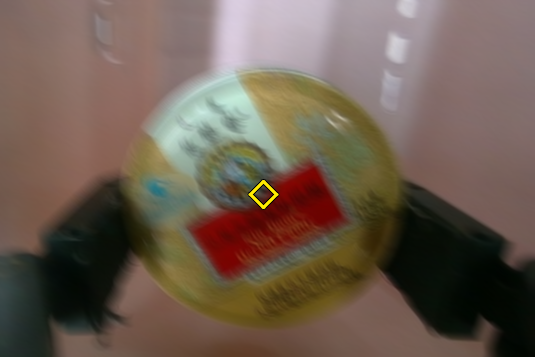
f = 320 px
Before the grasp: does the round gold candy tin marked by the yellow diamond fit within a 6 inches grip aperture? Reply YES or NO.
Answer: YES
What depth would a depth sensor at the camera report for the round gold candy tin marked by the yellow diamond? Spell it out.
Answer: three inches
